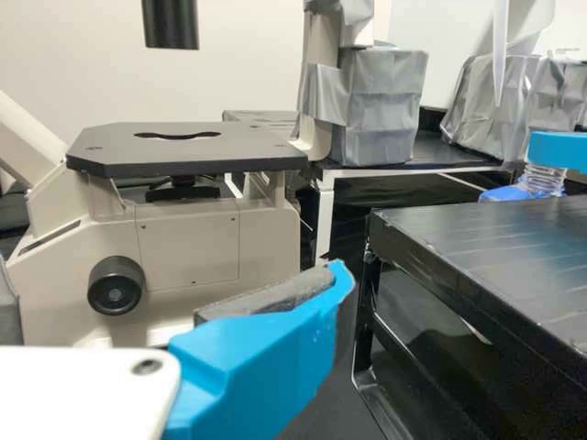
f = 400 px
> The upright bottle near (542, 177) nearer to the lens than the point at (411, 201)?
yep
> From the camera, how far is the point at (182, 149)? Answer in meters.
Roughly 0.343 meters.
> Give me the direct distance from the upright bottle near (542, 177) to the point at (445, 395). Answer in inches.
Approximately 9.5 inches.
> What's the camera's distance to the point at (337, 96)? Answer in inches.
Looks like 15.1 inches.
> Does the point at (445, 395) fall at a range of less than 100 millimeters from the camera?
nope
